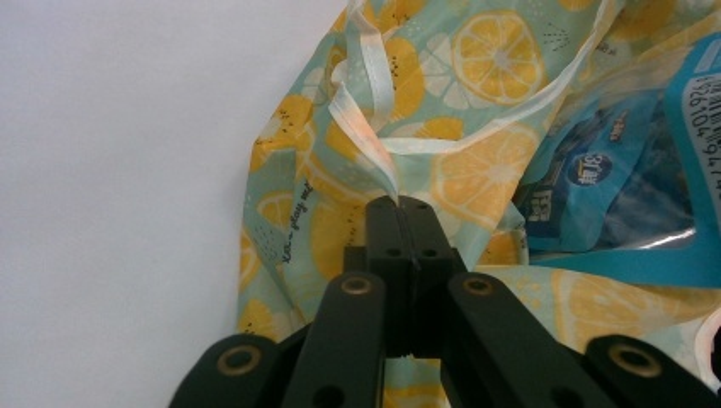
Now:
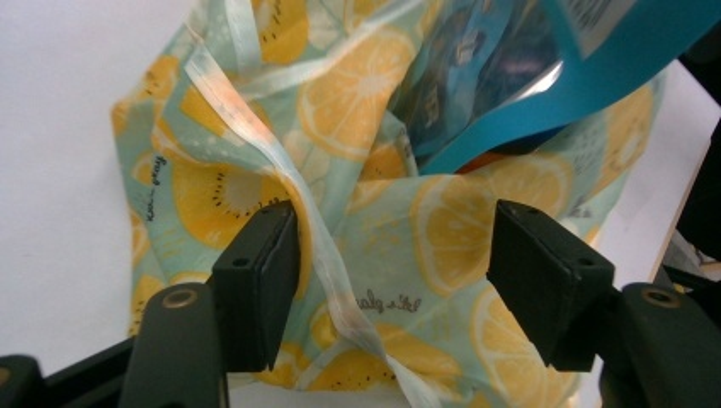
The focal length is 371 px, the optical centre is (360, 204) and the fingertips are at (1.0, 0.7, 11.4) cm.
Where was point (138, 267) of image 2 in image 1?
[245, 290]
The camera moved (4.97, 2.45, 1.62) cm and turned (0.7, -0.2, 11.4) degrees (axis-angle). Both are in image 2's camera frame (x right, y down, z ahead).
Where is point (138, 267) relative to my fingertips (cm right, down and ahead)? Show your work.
In image 1: (245, 290)
Lens distortion: small
Without the rotation = (245, 290) rotated by (-0.7, 0.2, -11.4) degrees = (266, 316)
Disparity in x = 266 - 138 = 128 px
Pixels from centre = 266 - 360 = -94 px
Depth = (focal length * move right - pixels from centre * move ahead) / disparity = (371 * 4.97 - (-94) * 1.62) / 128 = (1843.87 - (-152.28)) / 128 = 1996.15 / 128 = 15.6 cm
Right of the camera = (x - centre x) * depth / focal length = (138 - 360) * 15.6 / 371 = -9.3 cm
Down from the camera = (y - centre y) * depth / focal length = (267 - 204) * 15.6 / 371 = 2.6 cm
Offset = (right, down, depth) - fingertips = (-9.3, 2.6, 15.6) - (1.0, 0.7, 11.4) = (-10.3, 1.9, 4.2) cm
If I closed now, would that point be between the fingertips? no
